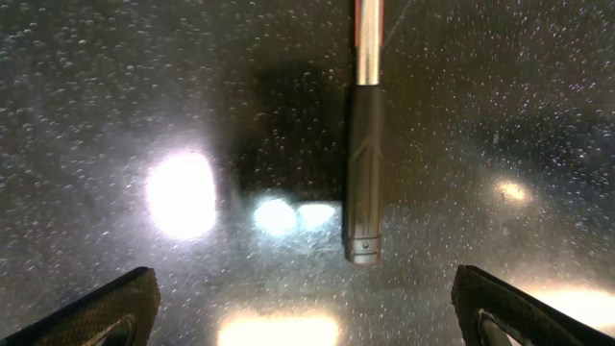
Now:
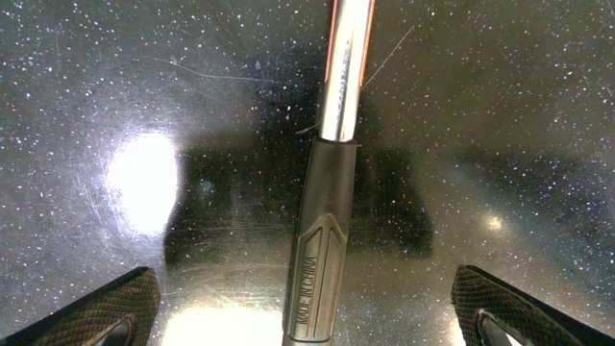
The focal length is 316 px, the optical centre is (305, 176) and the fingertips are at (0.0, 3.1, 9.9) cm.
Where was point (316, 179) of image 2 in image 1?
[358, 115]
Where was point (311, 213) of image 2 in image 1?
[358, 140]
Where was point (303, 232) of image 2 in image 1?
[353, 154]
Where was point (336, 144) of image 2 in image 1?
[368, 87]
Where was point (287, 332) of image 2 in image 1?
[348, 234]
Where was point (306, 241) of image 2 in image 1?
[356, 160]
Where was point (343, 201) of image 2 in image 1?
[378, 128]
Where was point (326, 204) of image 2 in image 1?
[366, 131]
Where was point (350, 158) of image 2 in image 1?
[379, 98]
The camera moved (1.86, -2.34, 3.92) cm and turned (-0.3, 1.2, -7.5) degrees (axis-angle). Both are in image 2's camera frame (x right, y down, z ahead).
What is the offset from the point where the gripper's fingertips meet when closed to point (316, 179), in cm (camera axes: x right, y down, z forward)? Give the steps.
Same point in image 1: (358, 115)
Lens distortion: small
Corrected for the turn = (358, 115) rotated by (0.3, -1.2, 7.5) degrees = (359, 120)
Parallax in y = 120 - 179 = -59 px
Pixels from centre = 120 - 176 = -56 px
Depth = (focal length · move down - pixels from centre · move ahead) / parallax = (316 · (-2.34) - (-56) · 3.92) / (-59) = (-739.44 - (-219.52)) / (-59) = -519.92 / (-59) = 8.8 cm
Right of the camera = (x - centre x) · depth / focal length = (316 - 305) · 8.8 / 316 = 0.3 cm
Down from the camera = (y - centre y) · depth / focal length = (179 - 176) · 8.8 / 316 = 0.1 cm
From the fingertips = (right, down, depth) - fingertips = (0.3, 0.1, 8.8) - (0.0, 3.1, 9.9) = (0.3, -3.0, -1.1) cm
Would closing now pinch that exact spot? no
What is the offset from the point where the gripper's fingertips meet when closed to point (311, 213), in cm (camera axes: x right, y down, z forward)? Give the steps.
Same point in image 1: (358, 140)
Lens distortion: small
Corrected for the turn = (358, 140) rotated by (0.3, -1.2, 7.5) degrees = (356, 145)
Parallax in y = 145 - 213 = -68 px
Pixels from centre = 145 - 176 = -31 px
Depth = (focal length · move down - pixels from centre · move ahead) / parallax = (316 · (-2.34) - (-31) · 3.92) / (-68) = (-739.44 - (-121.52)) / (-68) = -617.92 / (-68) = 9.1 cm
Right of the camera = (x - centre x) · depth / focal length = (311 - 305) · 9.1 / 316 = 0.2 cm
Down from the camera = (y - centre y) · depth / focal length = (213 - 176) · 9.1 / 316 = 1.1 cm
From the fingertips = (right, down, depth) - fingertips = (0.2, 1.1, 9.1) - (0.0, 3.1, 9.9) = (0.2, -2.0, -0.8) cm
Would closing now pinch that exact spot? no
